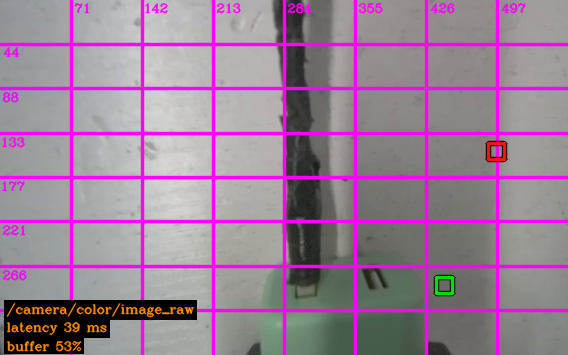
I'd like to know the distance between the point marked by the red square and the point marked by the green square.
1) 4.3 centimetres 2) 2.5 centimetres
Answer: 1)
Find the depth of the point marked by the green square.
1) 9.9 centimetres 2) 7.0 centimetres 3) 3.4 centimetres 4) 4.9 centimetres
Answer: 1)
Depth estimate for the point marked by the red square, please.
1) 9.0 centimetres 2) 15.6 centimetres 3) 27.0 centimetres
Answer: 1)
